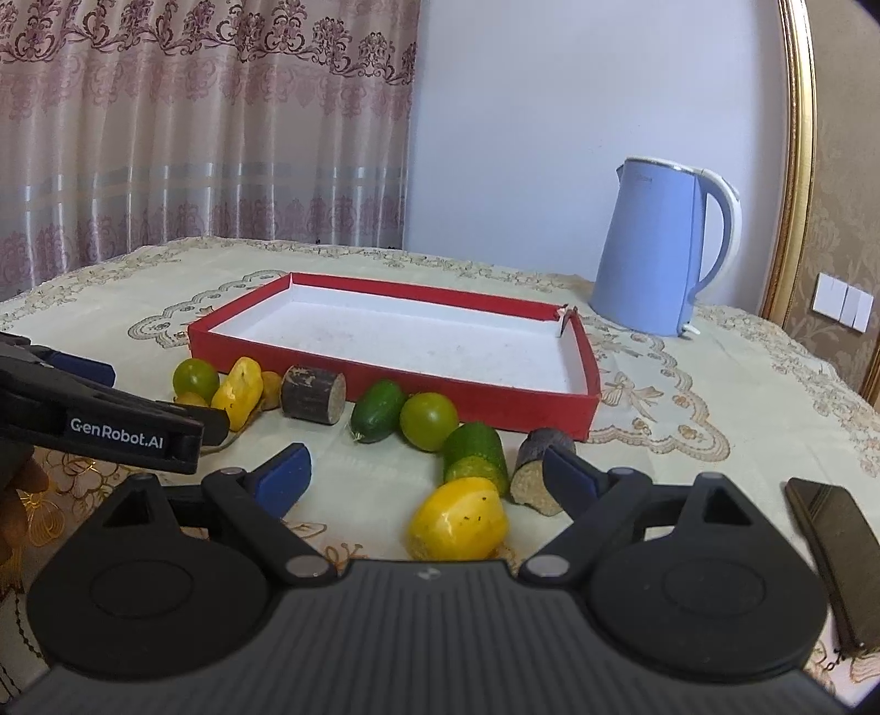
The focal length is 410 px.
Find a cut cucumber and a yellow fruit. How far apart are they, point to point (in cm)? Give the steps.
Cut cucumber: pixel (476, 458), depth ≈ 19.9 cm
Yellow fruit: pixel (457, 520), depth ≈ 15.6 cm
Offset across the image ≈ 1.9 cm
Depth offset = 19.9 - 15.6 = 4.3 cm
Straight-line distance = √(offset across the image² + depth offset²) = √(1.9² + 4.3²) = 4.7 cm
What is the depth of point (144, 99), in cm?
69.5
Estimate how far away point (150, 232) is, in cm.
88.8
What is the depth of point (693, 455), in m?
0.249
